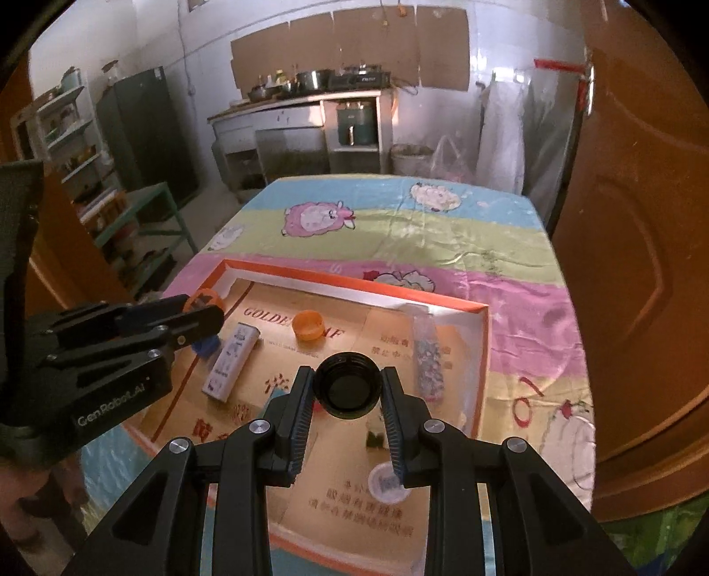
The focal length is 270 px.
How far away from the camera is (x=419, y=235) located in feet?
1.139

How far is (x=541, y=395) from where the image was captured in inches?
7.43

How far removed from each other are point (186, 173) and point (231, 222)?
2525 millimetres

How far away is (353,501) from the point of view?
0.157m

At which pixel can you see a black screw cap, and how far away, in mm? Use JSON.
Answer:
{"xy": [348, 386], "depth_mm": 118}

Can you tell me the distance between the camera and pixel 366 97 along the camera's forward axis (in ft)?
3.924

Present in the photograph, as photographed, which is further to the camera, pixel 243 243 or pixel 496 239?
pixel 243 243

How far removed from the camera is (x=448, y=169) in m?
1.030

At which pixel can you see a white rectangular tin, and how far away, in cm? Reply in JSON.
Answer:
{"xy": [231, 361], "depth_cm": 22.7}

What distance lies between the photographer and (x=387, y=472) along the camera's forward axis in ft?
0.524

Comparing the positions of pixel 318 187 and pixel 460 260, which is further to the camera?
pixel 318 187

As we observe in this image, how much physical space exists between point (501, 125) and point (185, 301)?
51.95 inches

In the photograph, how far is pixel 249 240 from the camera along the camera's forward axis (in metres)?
0.390

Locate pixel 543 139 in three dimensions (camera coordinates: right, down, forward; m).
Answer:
(1.000, -0.846, 0.951)

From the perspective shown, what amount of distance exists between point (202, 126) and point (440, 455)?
2.919 meters

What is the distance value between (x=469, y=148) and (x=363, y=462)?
201.1 cm

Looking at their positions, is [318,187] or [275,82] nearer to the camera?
[318,187]

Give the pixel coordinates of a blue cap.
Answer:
[207,344]

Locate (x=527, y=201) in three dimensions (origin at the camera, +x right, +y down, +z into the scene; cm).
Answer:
(33.7, -19.3, 41.1)

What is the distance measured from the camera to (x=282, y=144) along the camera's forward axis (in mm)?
1673
